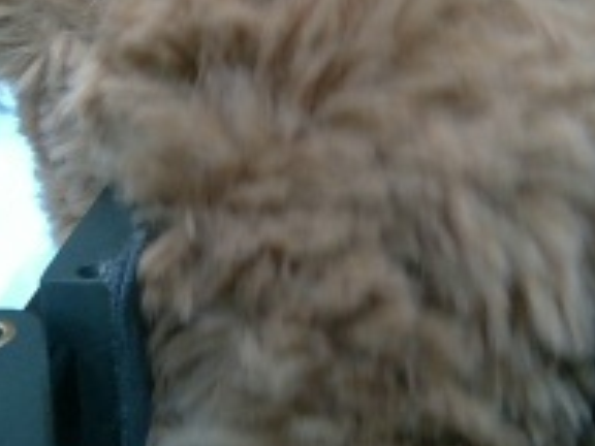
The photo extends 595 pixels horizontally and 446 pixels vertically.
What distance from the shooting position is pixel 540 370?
0.083 m

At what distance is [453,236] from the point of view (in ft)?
0.255

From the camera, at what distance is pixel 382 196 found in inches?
3.11

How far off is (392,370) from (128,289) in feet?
0.105

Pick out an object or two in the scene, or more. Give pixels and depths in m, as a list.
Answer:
- brown fur (382, 178): 0.079 m

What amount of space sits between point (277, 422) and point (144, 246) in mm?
27

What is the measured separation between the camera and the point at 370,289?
78 millimetres

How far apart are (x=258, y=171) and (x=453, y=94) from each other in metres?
0.025

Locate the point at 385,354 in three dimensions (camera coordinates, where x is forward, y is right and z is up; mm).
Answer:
(79, 10, -15)

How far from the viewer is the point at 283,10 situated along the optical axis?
82mm

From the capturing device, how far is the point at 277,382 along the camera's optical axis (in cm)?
8.1

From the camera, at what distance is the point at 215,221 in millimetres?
82

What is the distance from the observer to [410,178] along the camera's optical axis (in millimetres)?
79

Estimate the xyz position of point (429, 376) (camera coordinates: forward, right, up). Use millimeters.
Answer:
(80, 15, -18)
